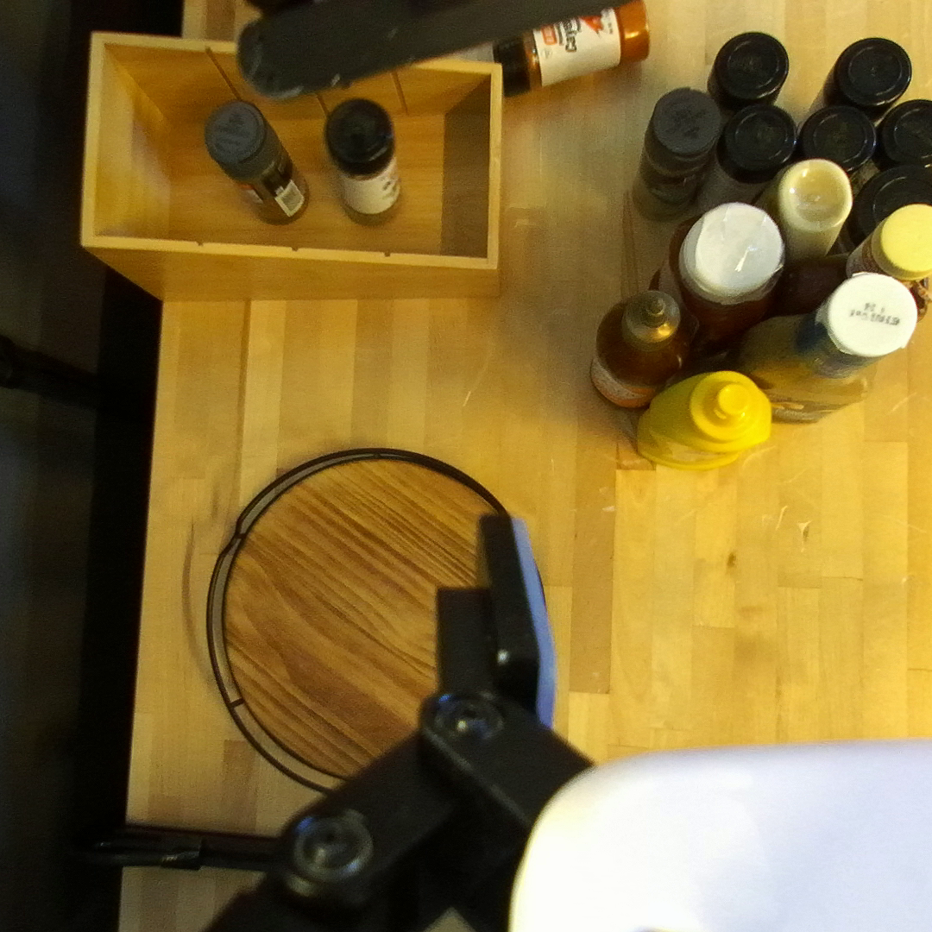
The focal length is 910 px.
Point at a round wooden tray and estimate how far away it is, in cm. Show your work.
Position in the image: (355, 538)
Edge pixels: (270, 760), (397, 450)
Size in the image = √((397 - 270)² + (760 - 450)²) = 335 px
Actual size ≈ 24.1 cm
Depth = focal length · actual size / size in the image = 910 · 24.1 / 335 = 65.5 cm
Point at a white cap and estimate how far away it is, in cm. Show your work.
Position in the image: (734, 244)
Edge pixels: (696, 288), (768, 216)
Size in the image = √((768 - 696)² + (288 - 216)²) = 102 px
Actual size ≈ 5.6 cm
Depth = focal length · actual size / size in the image = 910 · 5.6 / 102 = 50.0 cm
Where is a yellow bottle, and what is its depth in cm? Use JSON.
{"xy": [706, 418], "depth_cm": 51.7}
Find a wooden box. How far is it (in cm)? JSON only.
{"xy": [154, 66], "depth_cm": 62.6}
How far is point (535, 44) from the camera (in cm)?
64.3
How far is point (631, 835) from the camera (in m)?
0.074
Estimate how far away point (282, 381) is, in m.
0.699
